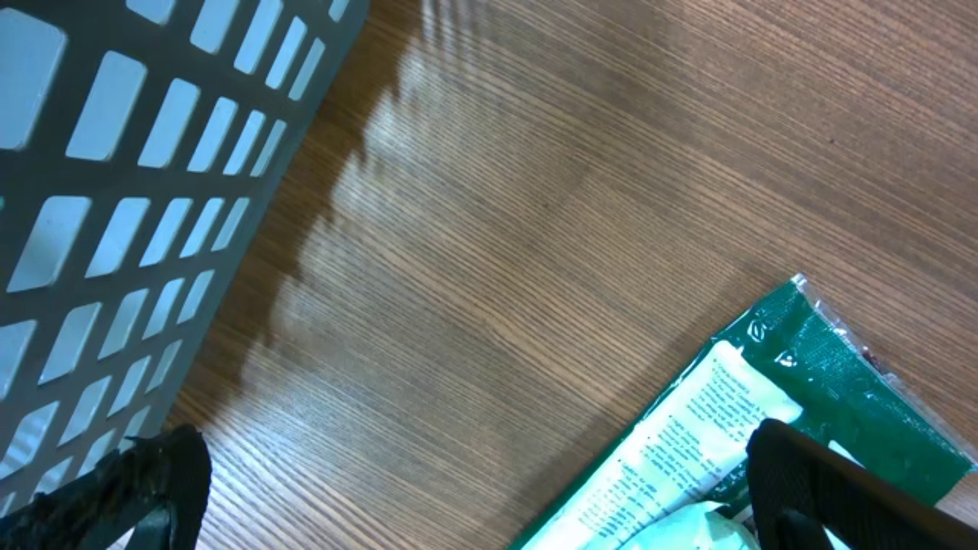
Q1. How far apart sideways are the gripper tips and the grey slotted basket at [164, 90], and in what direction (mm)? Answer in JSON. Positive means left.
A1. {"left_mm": 92}

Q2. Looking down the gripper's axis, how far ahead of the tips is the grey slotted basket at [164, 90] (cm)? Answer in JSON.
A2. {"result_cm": 7.8}

